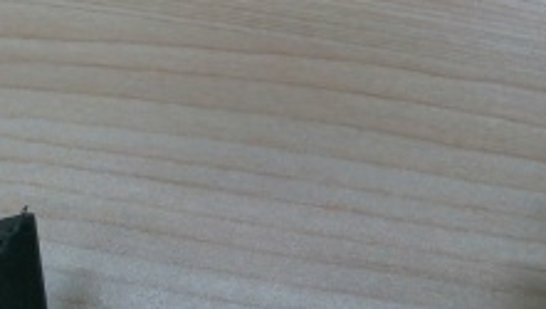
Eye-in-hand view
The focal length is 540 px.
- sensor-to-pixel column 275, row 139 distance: 0.116 m
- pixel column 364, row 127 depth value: 0.118 m
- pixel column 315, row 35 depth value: 0.131 m
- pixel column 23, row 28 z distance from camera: 0.131 m
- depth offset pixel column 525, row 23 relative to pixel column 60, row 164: 0.024 m
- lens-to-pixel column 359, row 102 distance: 0.122 m
